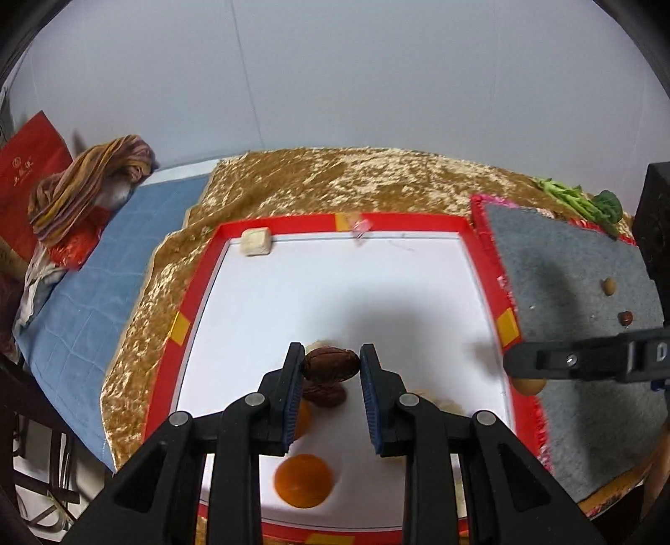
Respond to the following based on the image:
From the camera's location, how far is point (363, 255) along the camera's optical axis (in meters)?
0.245

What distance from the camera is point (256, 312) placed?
0.215 metres

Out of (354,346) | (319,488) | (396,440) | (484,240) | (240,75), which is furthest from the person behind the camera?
(240,75)

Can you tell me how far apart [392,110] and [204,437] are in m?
0.423

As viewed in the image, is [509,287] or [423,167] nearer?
[509,287]

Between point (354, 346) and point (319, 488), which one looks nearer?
point (319, 488)

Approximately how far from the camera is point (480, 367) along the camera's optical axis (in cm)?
16.7

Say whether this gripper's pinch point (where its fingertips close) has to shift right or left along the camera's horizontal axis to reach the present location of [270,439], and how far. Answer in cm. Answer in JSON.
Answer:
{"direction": "left", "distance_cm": 1.9}

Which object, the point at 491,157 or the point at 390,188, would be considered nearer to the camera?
the point at 390,188

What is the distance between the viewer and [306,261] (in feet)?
0.806

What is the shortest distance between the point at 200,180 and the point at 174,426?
41.5 cm

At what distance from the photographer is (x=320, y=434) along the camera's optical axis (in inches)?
5.92

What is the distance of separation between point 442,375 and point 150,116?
62.8 cm

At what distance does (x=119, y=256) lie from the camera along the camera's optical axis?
0.963 feet

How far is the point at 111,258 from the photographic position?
296 mm

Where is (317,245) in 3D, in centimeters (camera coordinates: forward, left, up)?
(25.8, 1.6, 4.1)

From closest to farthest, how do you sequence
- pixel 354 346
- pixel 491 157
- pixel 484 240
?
pixel 354 346
pixel 484 240
pixel 491 157

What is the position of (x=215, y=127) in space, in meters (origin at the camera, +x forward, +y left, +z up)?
(0.371, 0.213, 0.287)

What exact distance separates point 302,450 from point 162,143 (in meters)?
0.584

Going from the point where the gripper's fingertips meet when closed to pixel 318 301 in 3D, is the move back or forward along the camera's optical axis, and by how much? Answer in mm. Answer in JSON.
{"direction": "forward", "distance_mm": 86}

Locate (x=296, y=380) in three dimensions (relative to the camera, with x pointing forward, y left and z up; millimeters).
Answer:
(96, 15, -36)

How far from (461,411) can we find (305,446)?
0.352ft

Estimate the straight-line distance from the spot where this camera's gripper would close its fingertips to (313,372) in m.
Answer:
0.021

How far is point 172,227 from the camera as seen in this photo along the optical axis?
310mm

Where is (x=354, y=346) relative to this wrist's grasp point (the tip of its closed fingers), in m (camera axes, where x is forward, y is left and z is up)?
(0.058, -0.015, -0.010)

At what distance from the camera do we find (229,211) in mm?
294

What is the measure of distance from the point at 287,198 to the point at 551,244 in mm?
334
